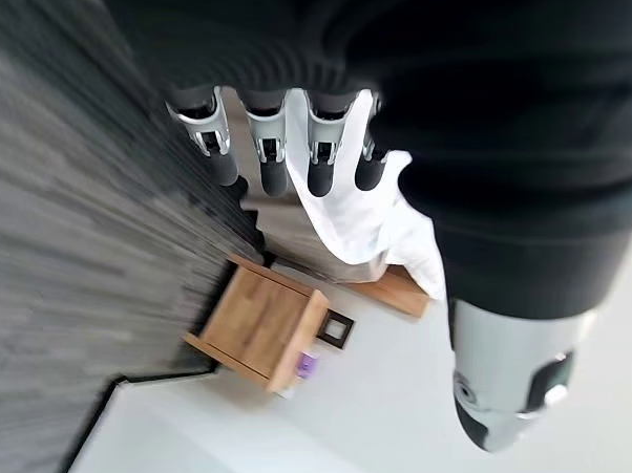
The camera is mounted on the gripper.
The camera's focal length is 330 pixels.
Query: How far is pixel [362, 447] from where the picture was taken in cm? Roughly is fine. Say it as you would aloud.
Result: One hundred twenty centimetres
Query: How far is pixel [96, 203] from where the picture was taken in cm? Roughly is fine. Say it as you would aloud.
Result: Seventy-five centimetres
Query: How far is pixel [562, 387] from where the picture was taken in cm? Roughly is fine. Say it as you would aloud.
Result: Ten centimetres
Query: How far is pixel [85, 28] from where the picture was taken in cm? Roughly is fine. Say it as you would aloud.
Result: Sixty-two centimetres
Query: How far is pixel [147, 262] from where the picture was taken in cm? Roughly is fine. Say it as you would aloud.
Result: Ninety-four centimetres
Query: How far is pixel [325, 237] from where the picture was taken in cm? Roughly is fine. Say it as you would aloud.
Result: Sixty-eight centimetres
Query: Is pixel [123, 77] nearer than 100 centimetres to the camera or not? Answer yes or no.
Result: Yes
Query: How far does pixel [325, 237] sit from pixel [562, 387] in cm? Roughly is fine. Say it as you would aloud.
Result: Fifty-eight centimetres
